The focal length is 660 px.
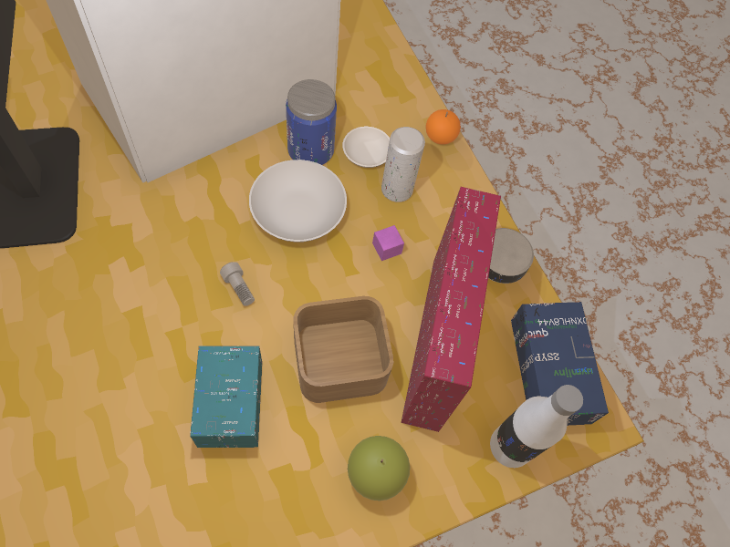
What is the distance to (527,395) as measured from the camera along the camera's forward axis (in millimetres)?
947

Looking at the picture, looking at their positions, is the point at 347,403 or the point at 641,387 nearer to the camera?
the point at 347,403

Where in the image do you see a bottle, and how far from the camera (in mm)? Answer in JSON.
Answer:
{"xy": [535, 427], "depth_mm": 776}

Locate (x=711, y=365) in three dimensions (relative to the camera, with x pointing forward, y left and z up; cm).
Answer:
(173.0, -90.3, -23.9)

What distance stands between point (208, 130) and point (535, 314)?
0.582 metres

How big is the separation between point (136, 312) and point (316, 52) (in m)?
0.492

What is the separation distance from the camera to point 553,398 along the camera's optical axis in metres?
0.727

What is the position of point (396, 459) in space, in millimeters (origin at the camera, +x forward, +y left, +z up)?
(834, -40, -233)

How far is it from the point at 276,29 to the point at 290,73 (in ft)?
0.336

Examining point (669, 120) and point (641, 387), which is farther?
point (669, 120)

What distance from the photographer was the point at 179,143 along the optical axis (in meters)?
1.044

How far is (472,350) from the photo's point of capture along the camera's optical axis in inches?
29.99

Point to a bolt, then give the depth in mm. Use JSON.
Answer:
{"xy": [237, 283], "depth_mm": 978}

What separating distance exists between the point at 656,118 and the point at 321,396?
5.552 feet

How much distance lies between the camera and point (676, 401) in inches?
66.00

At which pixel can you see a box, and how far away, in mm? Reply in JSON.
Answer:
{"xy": [226, 397], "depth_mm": 857}

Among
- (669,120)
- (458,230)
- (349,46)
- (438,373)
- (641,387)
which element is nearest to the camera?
(438,373)

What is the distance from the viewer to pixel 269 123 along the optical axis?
1.137m

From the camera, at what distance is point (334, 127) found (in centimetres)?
105.7

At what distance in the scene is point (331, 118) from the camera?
1022 millimetres
